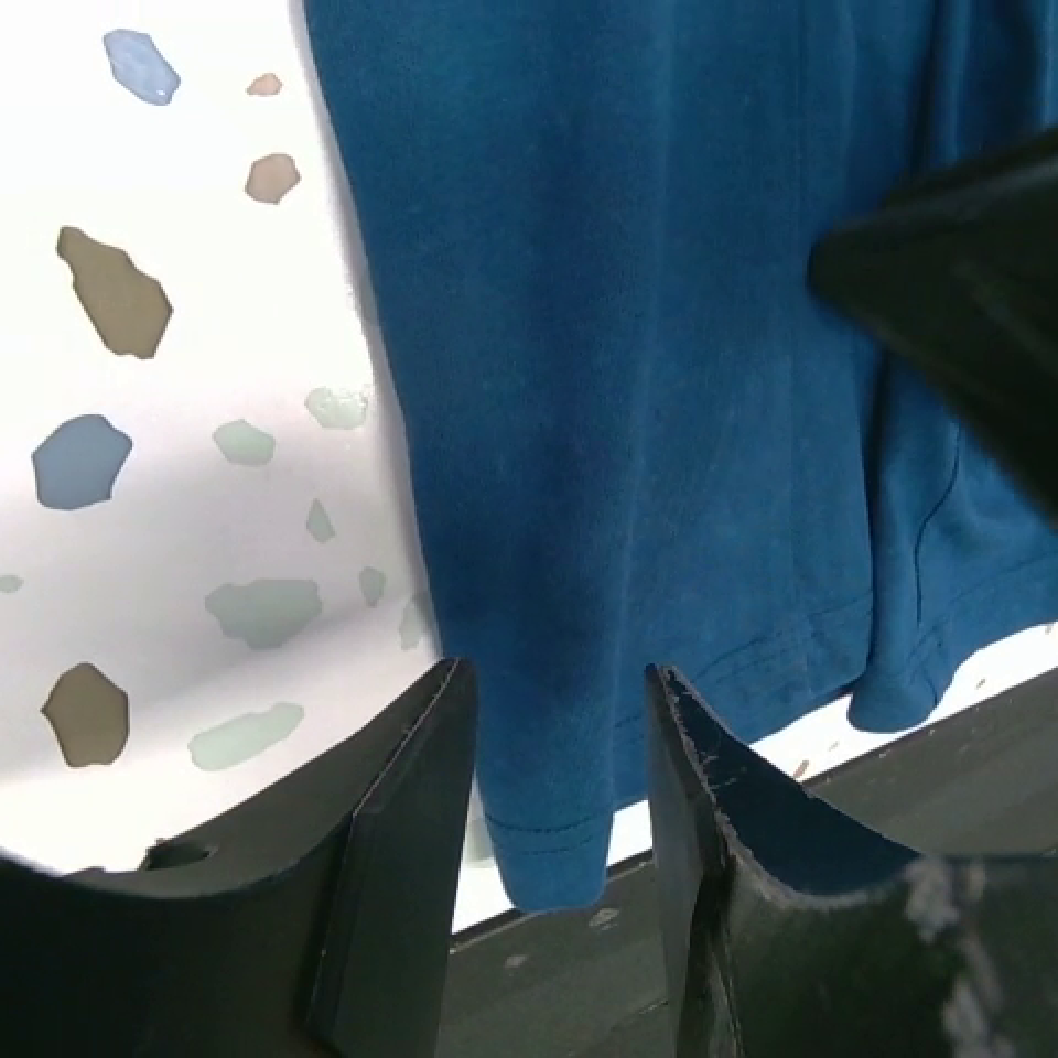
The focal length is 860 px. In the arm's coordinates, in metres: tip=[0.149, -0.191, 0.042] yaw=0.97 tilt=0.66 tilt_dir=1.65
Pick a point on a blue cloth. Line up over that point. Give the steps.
Blue cloth: pixel (675, 468)
Going straight down, the gripper lands at: (494, 612)
Gap right in the picture ≈ 0.045 m
Gap up in the picture ≈ 0.020 m
Picture right, in the arm's axes = (cos(yaw), sin(yaw)) = (cos(0.97), sin(0.97)) = (0.565, 0.825)
Picture up, in the arm's axes = (-sin(yaw), cos(yaw)) = (-0.825, 0.565)
Move = gap right × picture right + gap up × picture up = 0.045 × (0.565, 0.825) + 0.020 × (-0.825, 0.565) = (0.009, 0.048) m
Target = tip + move = (0.149, -0.191) + (0.009, 0.048) = (0.158, -0.143) m
Distance to move = √(0.009² + 0.048²) = 0.049 m
Already lined up (within 0.02 m)? 0.049 ≥ 0.02, so no
